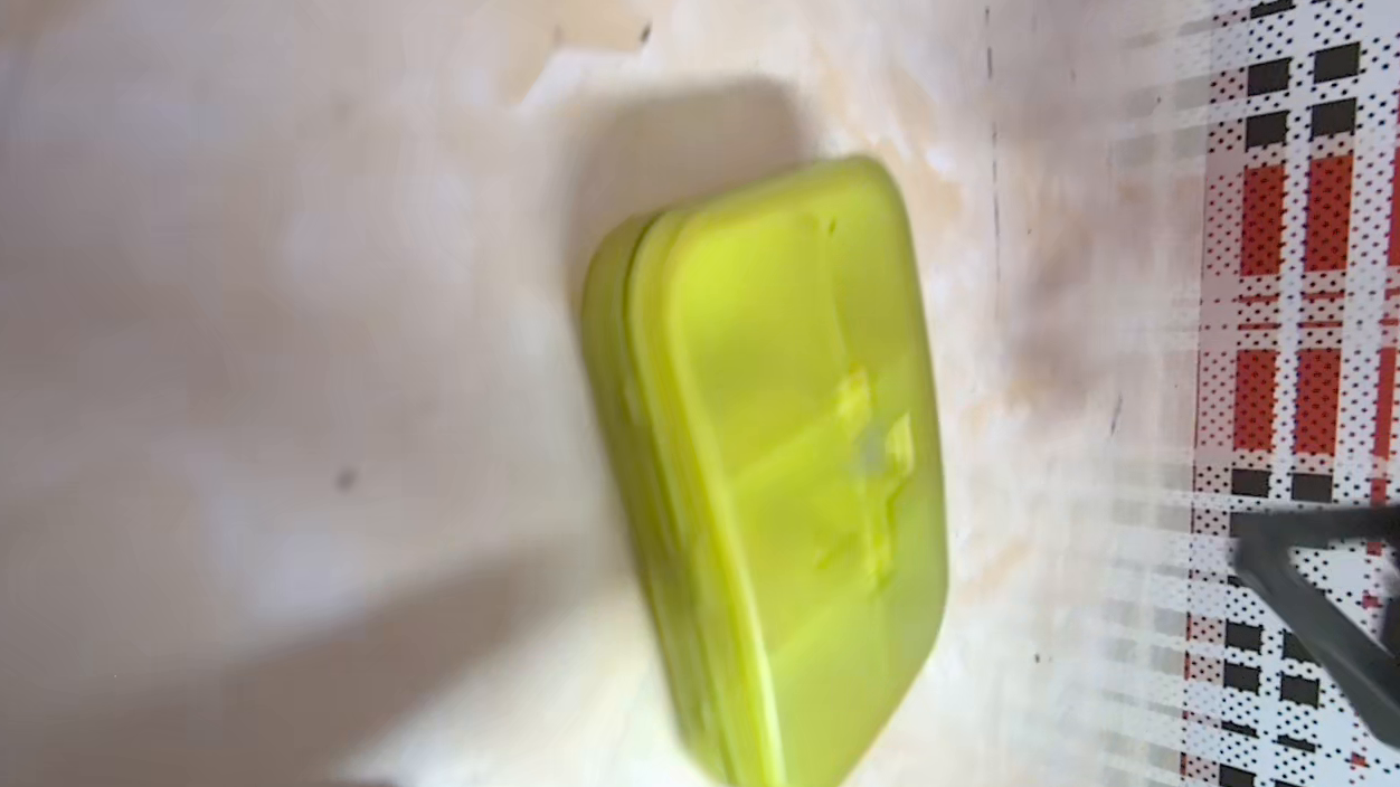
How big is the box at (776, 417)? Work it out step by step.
True size ~ 9.5 cm
Edges: (723, 195), (859, 761)
Size in the image = sqrt((859 - 723)**2 + (761 - 195)**2) = 582 px
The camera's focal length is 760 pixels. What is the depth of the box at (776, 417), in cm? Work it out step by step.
Depth = focal length * true size / size in the image = 760 * 9.5 / 582 = 12.4 cm
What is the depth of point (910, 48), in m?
0.180
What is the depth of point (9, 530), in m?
0.066
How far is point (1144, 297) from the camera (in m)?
0.369
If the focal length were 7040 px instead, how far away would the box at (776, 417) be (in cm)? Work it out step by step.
Depth = focal length * true size / size in the image = 7040 * 9.5 / 582 = 114.9 cm
